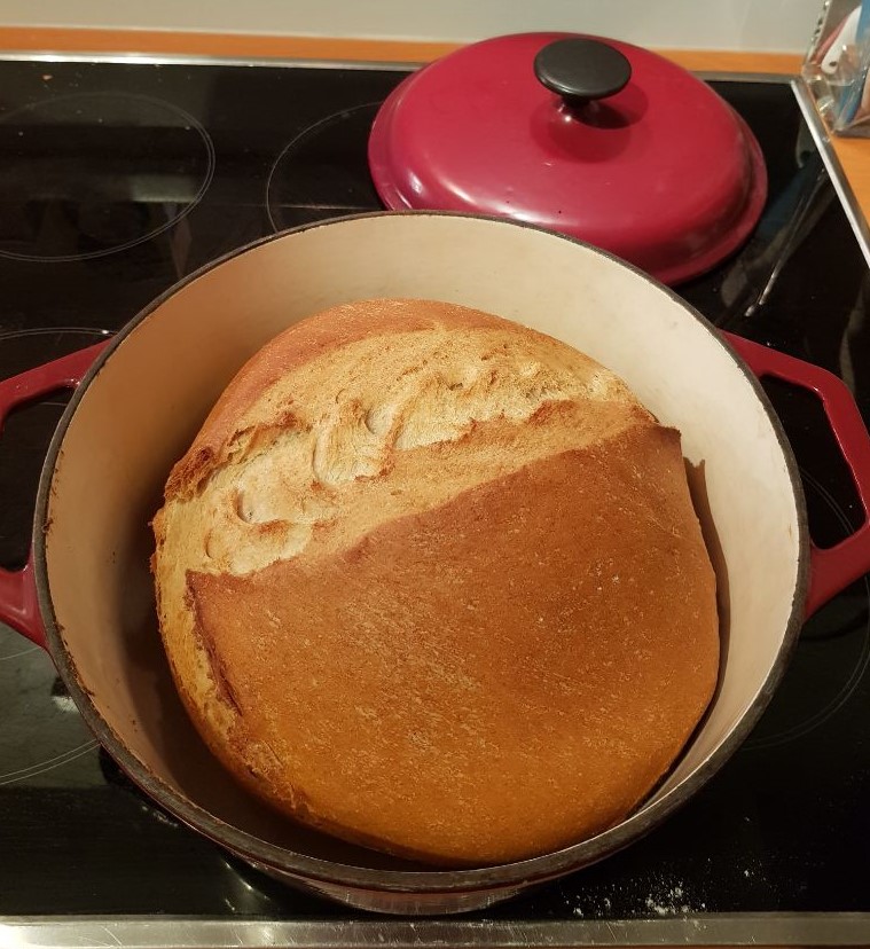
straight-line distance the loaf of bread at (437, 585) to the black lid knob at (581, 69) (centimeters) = 32.7
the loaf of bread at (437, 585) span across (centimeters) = 23.7
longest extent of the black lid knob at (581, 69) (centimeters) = 5.4
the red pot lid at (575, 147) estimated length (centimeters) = 22.7
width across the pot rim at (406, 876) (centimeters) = 28.2
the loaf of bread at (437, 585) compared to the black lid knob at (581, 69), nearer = loaf of bread
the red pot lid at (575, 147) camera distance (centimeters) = 68.7
